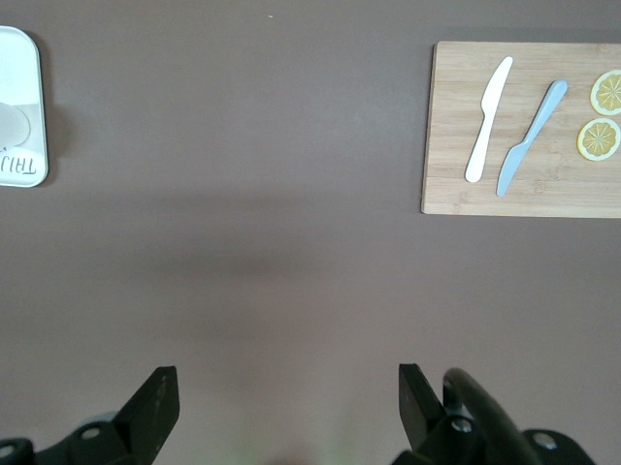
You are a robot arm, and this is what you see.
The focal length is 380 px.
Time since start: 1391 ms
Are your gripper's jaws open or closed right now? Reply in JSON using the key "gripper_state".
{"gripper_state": "open"}
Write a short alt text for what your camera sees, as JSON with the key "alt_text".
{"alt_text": "A robot gripper over a grey surface, with two knives and two lemon slices on a wooden board and part of a white tray at the left."}
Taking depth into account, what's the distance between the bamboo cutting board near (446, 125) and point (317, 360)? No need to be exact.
around 42 cm
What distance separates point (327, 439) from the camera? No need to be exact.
around 66 cm
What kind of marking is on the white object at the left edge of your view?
Dark lettering, upside down
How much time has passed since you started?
1391 ms
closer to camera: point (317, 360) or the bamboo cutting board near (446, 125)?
the bamboo cutting board near (446, 125)
